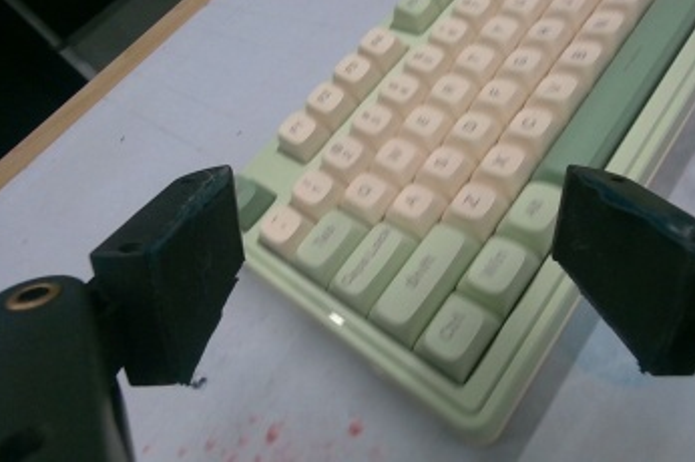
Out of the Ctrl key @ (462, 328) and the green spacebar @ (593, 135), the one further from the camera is the green spacebar.
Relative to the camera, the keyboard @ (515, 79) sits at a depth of 17 cm.
